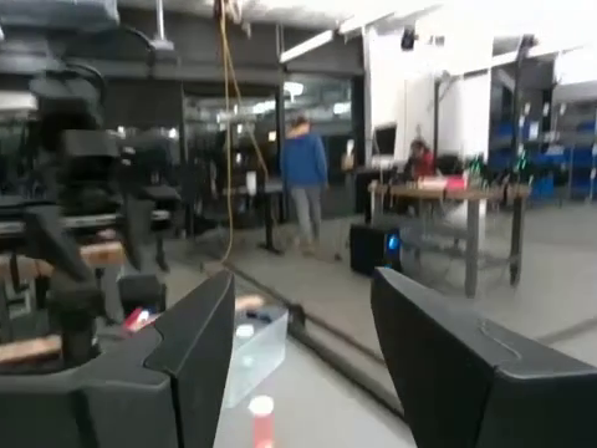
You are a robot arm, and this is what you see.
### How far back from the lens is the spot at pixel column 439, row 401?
Seen from the camera, the spot at pixel column 439, row 401 lies at a depth of 0.08m.

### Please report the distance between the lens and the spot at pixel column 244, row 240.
The spot at pixel column 244, row 240 has a depth from the camera of 5.04m.

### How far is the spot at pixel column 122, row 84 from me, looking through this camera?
From where the picture was taken, the spot at pixel column 122, row 84 is about 4.07m away.

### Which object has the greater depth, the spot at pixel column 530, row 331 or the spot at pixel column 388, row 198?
Between the spot at pixel column 530, row 331 and the spot at pixel column 388, row 198, the object deeper in the scene is the spot at pixel column 388, row 198.

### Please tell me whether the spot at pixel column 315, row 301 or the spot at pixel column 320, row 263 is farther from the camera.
As for the spot at pixel column 315, row 301 and the spot at pixel column 320, row 263, the farther away is the spot at pixel column 320, row 263.

